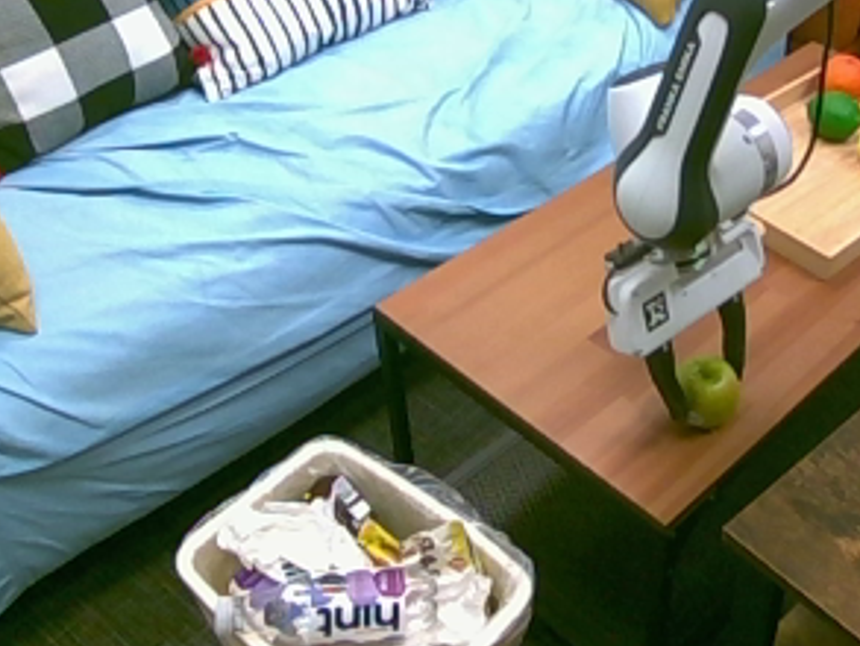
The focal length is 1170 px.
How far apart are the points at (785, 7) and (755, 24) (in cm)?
2.7
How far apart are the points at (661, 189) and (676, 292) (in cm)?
20.0
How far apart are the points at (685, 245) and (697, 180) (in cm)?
6.5
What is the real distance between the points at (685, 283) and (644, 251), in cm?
5.9
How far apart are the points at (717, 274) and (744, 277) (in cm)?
4.1
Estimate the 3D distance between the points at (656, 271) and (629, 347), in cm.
7.5
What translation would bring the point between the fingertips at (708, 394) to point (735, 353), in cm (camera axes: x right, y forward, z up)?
2.8, 1.0, 4.0
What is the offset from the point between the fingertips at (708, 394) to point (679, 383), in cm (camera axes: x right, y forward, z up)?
-3.3, -4.9, 2.1
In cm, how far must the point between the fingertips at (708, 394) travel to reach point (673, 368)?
7.8
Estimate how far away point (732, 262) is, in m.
1.177
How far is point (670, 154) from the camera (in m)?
0.947
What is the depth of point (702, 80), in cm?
91.4
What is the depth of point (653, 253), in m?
1.110
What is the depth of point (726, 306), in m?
1.191
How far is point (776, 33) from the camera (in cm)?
89.6
